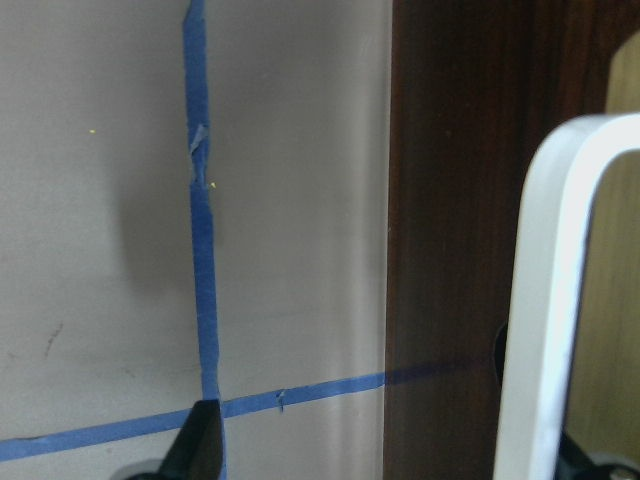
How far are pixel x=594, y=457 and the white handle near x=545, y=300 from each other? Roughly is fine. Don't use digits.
two inches

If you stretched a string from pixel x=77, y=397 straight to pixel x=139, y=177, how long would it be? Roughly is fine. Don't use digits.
four inches

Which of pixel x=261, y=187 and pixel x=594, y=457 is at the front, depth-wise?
pixel x=594, y=457

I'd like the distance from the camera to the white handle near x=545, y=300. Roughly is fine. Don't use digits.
five inches

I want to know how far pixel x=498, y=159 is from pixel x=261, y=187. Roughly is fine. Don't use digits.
five inches

